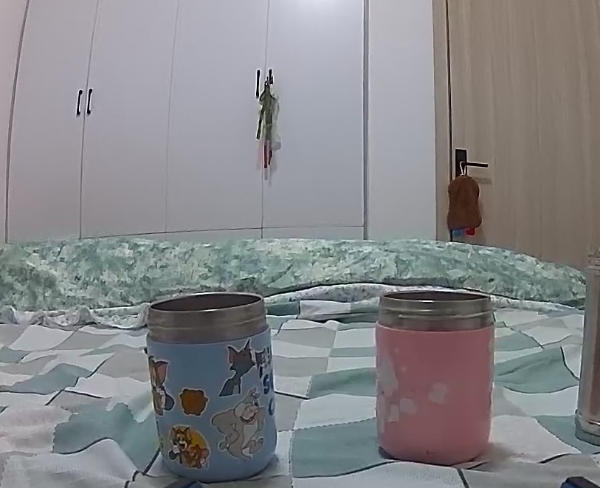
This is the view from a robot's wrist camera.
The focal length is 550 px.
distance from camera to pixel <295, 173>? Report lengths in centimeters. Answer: 238 cm.
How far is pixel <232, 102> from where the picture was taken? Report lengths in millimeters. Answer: 2406 mm.
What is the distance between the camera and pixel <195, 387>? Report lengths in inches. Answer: 13 in.
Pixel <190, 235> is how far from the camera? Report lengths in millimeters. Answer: 2398 mm.
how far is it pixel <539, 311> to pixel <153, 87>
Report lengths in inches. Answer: 80 in.
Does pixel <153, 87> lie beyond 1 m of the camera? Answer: Yes.
